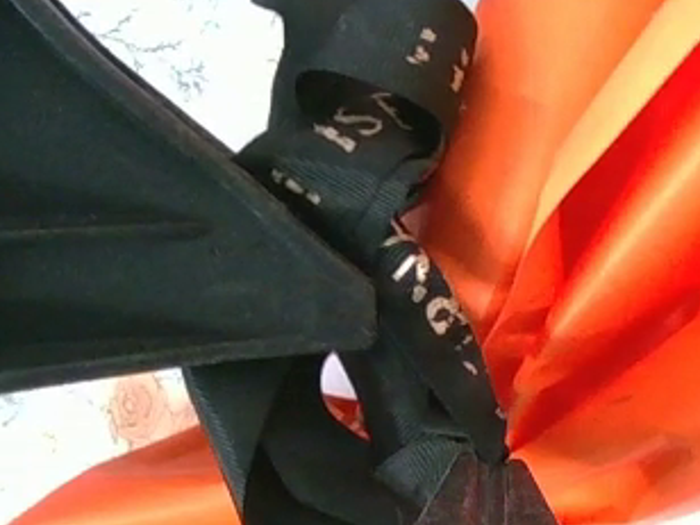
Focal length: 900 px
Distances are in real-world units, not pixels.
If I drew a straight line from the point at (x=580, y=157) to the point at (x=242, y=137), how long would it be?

18.8 centimetres.

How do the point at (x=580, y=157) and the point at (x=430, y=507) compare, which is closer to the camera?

The point at (x=430, y=507).

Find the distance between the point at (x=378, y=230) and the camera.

16.5 centimetres.

